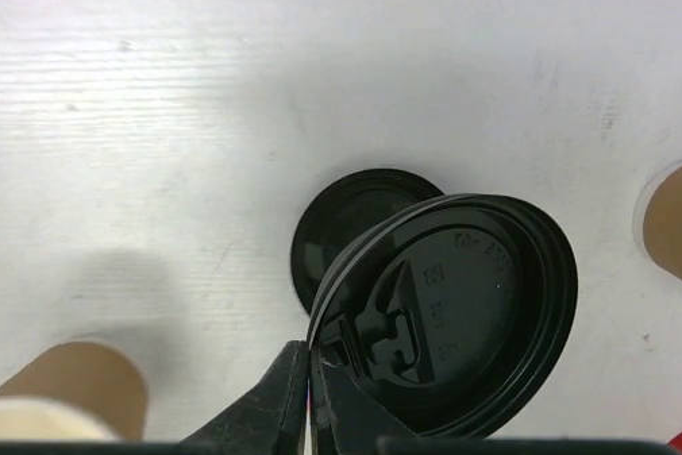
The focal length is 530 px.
1. How far are the gripper fingertips from the black lid located at 444,311 (mm)? Use a full sentence.
Distance from the claw tips to the black lid located at 444,311 is estimated at 48 millimetres.
